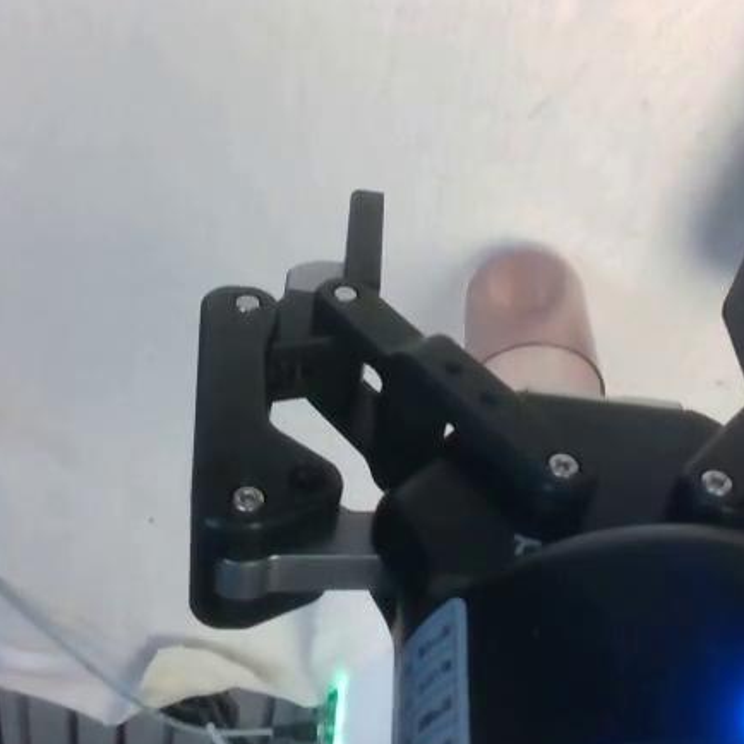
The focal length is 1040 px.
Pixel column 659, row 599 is 41 cm above the table.
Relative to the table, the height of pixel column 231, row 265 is 0 cm.
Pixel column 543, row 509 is 39 cm above the table.
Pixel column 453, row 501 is 39 cm above the table.
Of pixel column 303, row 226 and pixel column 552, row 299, pixel column 303, row 226 is lower.
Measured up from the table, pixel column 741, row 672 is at 42 cm.
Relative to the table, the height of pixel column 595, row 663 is 42 cm.
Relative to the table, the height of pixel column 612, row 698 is 43 cm.
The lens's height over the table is 49 cm.
